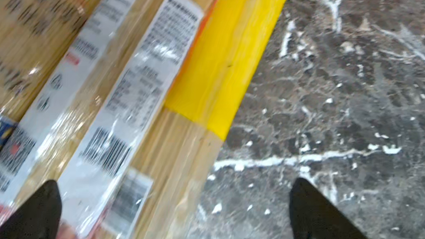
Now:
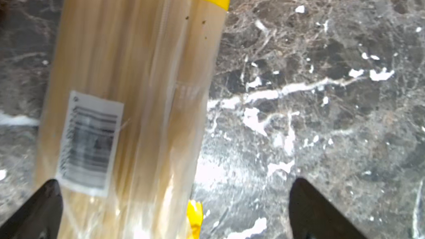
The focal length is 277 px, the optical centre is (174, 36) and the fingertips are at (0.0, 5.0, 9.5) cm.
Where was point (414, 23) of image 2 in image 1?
[408, 113]
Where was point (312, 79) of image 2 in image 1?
[343, 149]
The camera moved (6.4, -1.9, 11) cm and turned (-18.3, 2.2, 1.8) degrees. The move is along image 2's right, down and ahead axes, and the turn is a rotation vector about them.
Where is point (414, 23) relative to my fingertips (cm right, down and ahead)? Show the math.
Same point in image 1: (408, 113)
Lens distortion: small, but non-square pixels can throw off triangulation
Depth by eye ≈ 19.6 cm
Right of the camera = (x − centre x) × depth / focal length = (414 − 174) × 19.6 / 277 = 17.0 cm
Down from the camera = (y − centre y) × depth / focal length = (23 − 36) × 19.6 / 277 = -0.9 cm
From the fingertips = (right, down, depth) − fingertips = (17.0, -0.9, 19.6) − (0.0, 5.0, 9.5) = (17.0, -5.9, 10.1) cm
Is that point where the fingertips would close? no
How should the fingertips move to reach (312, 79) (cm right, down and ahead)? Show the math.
Same point in image 1: (343, 149)
Lens distortion: small, but non-square pixels can throw off triangulation
Depth by eye ≈ 17.8 cm
Right of the camera ≈ 8.9 cm
Down from the camera ≈ 2.6 cm
From the fingertips = (right, down, depth) − fingertips = (8.9, 2.6, 17.8) − (0.0, 5.0, 9.5) = (8.9, -2.4, 8.3) cm
Is that point where the fingertips would close? no
